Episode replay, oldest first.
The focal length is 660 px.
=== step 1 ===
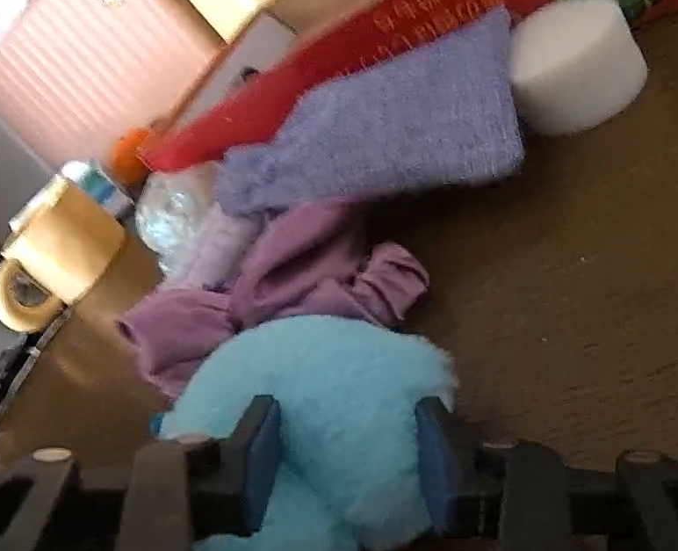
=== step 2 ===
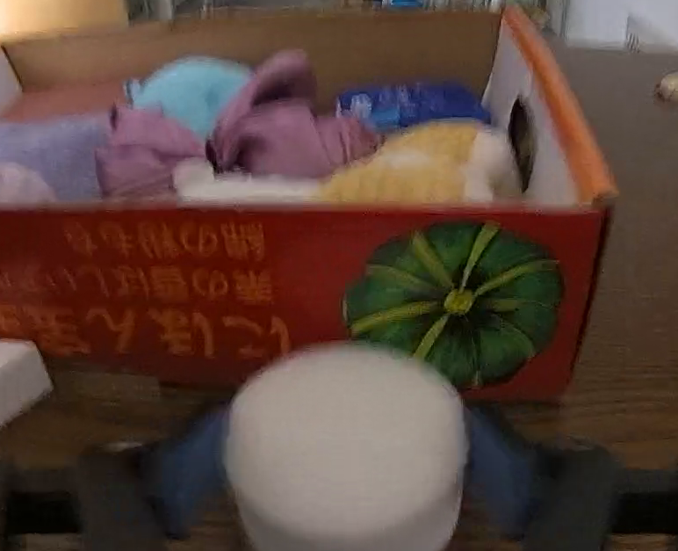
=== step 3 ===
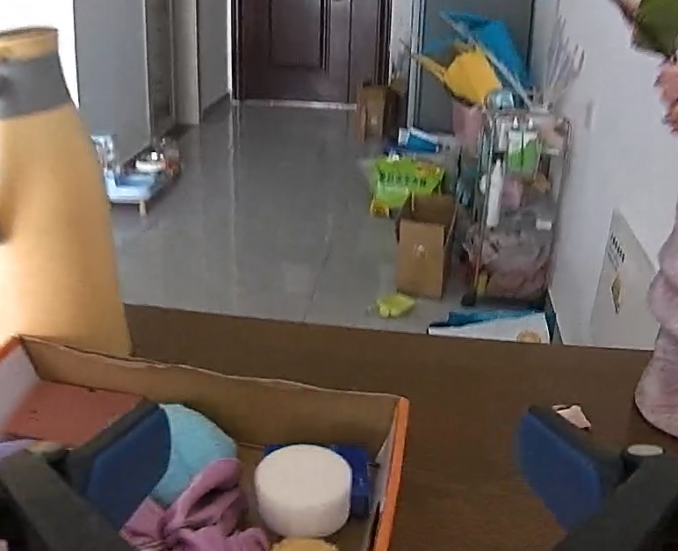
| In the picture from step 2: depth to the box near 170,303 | 183 mm |
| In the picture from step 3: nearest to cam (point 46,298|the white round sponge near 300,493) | the white round sponge near 300,493 |
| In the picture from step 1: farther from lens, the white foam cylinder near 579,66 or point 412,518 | the white foam cylinder near 579,66 |
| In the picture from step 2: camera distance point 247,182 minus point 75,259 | 42 mm |
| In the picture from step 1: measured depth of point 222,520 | 99 mm |
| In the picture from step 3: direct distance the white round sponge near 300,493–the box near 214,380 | 130 mm |
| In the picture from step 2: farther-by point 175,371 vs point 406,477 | 85 mm |
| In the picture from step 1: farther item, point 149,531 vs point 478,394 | point 478,394 |
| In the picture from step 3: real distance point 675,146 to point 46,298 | 1104 mm |
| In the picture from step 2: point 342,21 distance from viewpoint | 347 mm |
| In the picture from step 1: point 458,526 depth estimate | 100 mm |
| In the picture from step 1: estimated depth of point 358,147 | 246 mm |
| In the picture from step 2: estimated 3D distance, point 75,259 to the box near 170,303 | 31 mm |
